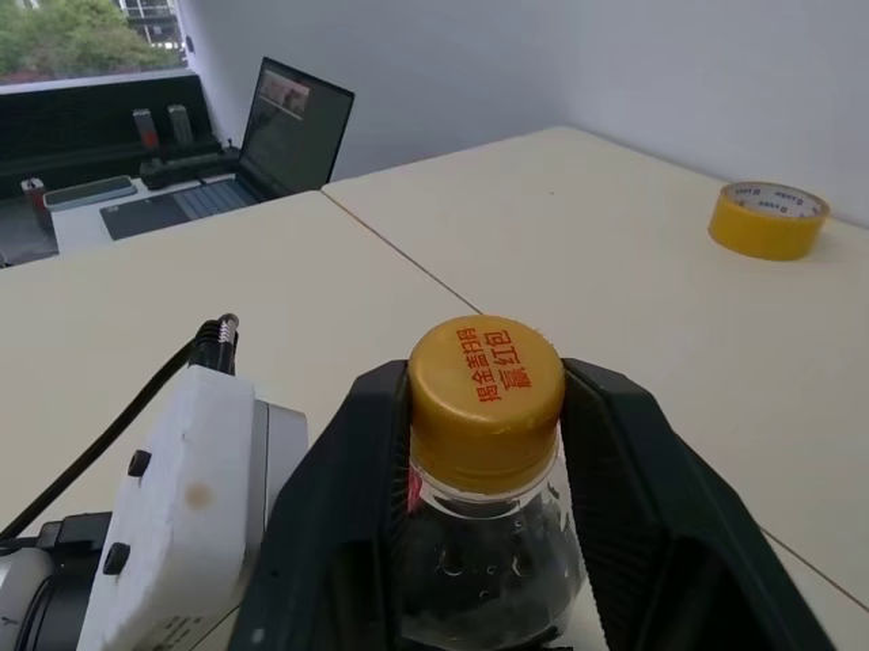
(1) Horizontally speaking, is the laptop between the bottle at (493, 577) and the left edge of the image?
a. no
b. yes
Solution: b
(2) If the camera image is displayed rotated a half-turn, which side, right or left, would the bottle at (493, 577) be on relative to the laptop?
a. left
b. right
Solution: a
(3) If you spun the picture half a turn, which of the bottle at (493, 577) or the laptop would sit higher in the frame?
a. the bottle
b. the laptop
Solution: a
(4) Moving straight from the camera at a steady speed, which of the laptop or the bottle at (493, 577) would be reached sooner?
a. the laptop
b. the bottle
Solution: b
